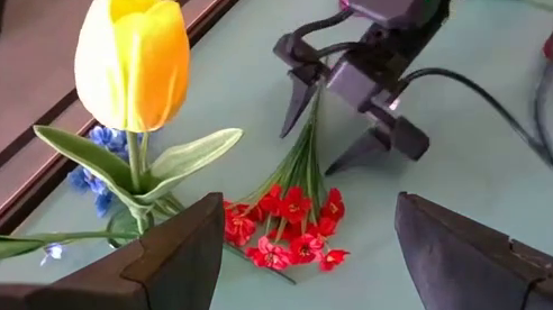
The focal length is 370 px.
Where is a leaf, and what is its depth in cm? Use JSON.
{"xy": [182, 158], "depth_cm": 17.7}
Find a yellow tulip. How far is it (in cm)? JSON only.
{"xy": [133, 46], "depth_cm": 10.1}
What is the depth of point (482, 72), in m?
0.47
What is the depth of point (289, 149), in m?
0.44
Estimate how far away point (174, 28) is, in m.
0.11
